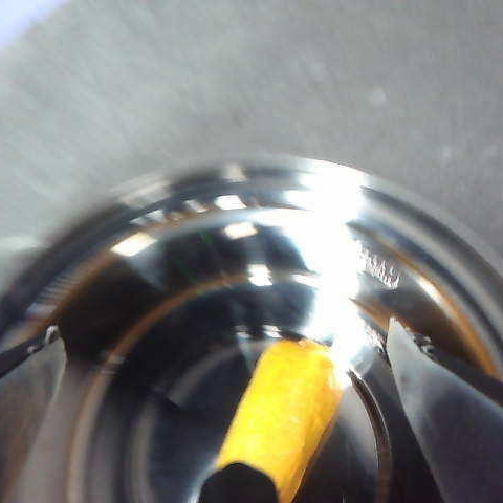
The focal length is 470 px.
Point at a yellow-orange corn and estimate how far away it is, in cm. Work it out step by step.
Position in the image: (284, 409)
Edges: (260, 471), (316, 344)
Span in pixels = sqrt((316 - 260)^2 + (471 - 344)^2) = 139 px
Real span ≈ 6.2 cm
Distance from the camera = focal length * real span / span in pixels = 470 * 6.2 / 139 = 21.0 cm
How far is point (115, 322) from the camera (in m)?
0.237
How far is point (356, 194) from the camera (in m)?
0.198
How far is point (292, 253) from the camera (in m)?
0.227
